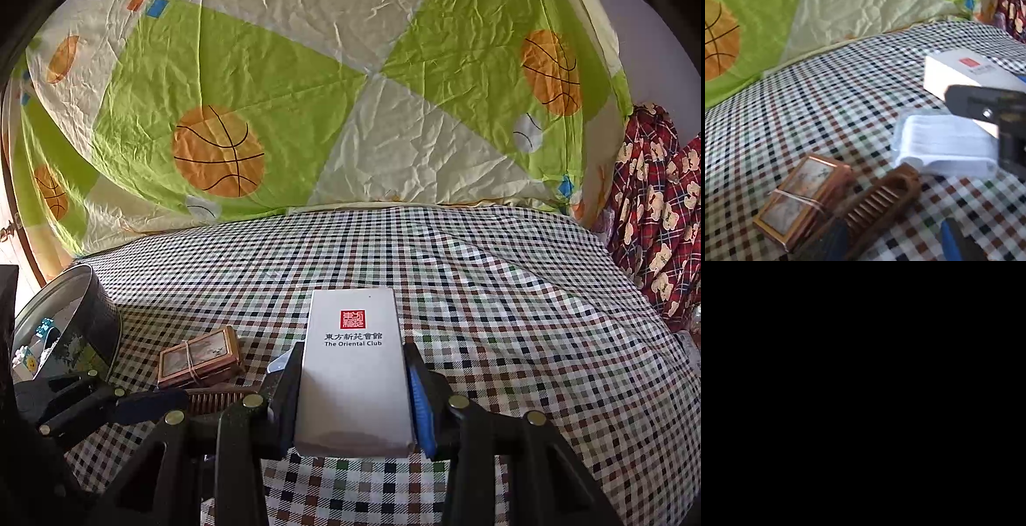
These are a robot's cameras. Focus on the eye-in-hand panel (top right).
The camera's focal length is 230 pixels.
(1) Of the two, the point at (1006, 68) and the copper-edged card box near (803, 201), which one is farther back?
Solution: The point at (1006, 68) is deeper.
